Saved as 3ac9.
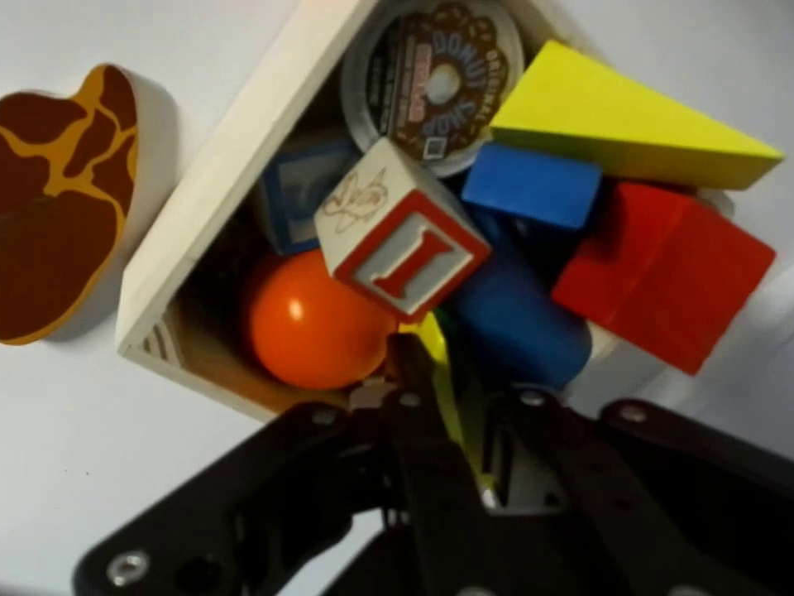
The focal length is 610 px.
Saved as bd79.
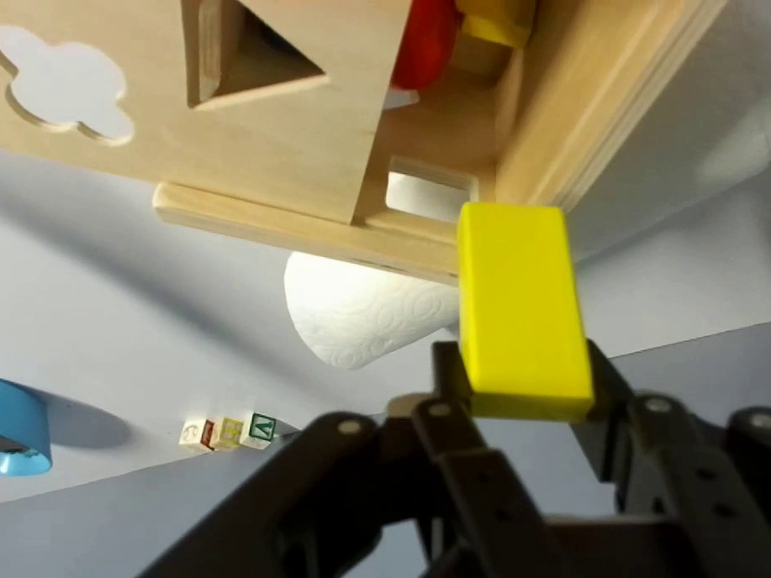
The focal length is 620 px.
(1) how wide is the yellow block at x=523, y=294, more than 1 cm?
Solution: Yep.
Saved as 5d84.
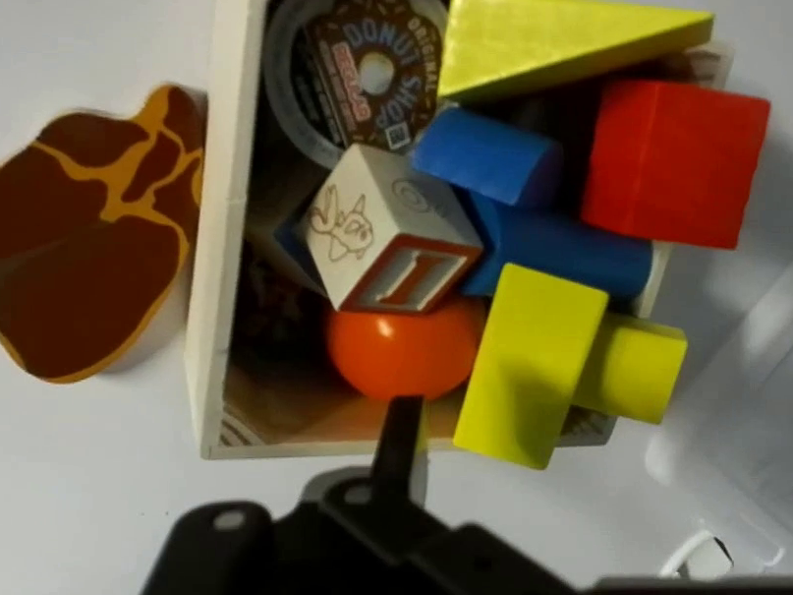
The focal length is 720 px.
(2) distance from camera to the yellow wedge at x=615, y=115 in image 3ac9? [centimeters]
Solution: 13.8
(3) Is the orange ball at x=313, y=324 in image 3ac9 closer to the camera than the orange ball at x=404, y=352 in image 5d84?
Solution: Yep.
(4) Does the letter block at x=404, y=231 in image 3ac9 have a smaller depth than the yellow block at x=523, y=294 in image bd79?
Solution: Yep.
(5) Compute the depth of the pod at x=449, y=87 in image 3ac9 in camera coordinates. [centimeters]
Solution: 15.5
